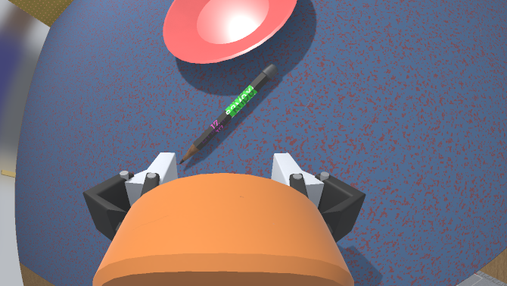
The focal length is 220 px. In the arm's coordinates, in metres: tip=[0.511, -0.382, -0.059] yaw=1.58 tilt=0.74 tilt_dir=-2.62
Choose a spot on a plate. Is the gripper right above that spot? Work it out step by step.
Plate: at (230, 10)
Where the gripper would land if it went straight down: (244, 173)
Gap right in the picture ≈ -0.008 m
Gap up in the picture ≈ 0.168 m
Picture right, in the arm's axes = (cos(yaw), sin(yaw)) = (cos(1.58), sin(1.58)) = (-0.009, 1.000)
Picture up, in the arm's axes = (-sin(yaw), cos(yaw)) = (-1.000, -0.009)
Move = gap right × picture right + gap up × picture up = -0.008 × (-0.009, 1.000) + 0.168 × (-1.000, -0.009) = (-0.168, -0.010) m
Goal = tip + move = (0.511, -0.382) + (-0.168, -0.010) = (0.343, -0.392) m
Length of the move = √((-0.168)² + (-0.010)²) = 0.168 m
Lined up (within 0.02 m)? 0.168 ≥ 0.02, so no
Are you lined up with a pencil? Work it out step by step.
Pencil: at (231, 110)
Where the gripper would land if it went straight down: (244, 173)
Gap right in the picture ≈ -0.007 m
Gap up in the picture ≈ 0.050 m
Picture right, in the arm's axes = (cos(yaw), sin(yaw)) = (cos(1.58), sin(1.58)) = (-0.009, 1.000)
Picture up, in the arm's axes = (-sin(yaw), cos(yaw)) = (-1.000, -0.009)
Move = gap right × picture right + gap up × picture up = -0.007 × (-0.009, 1.000) + 0.050 × (-1.000, -0.009) = (-0.050, -0.007) m
Goal = tip + move = (0.511, -0.382) + (-0.050, -0.007) = (0.461, -0.389) m
Length of the move = √((-0.050)² + (-0.007)²) = 0.050 m
Lined up (within 0.02 m)? 0.050 ≥ 0.02, so no
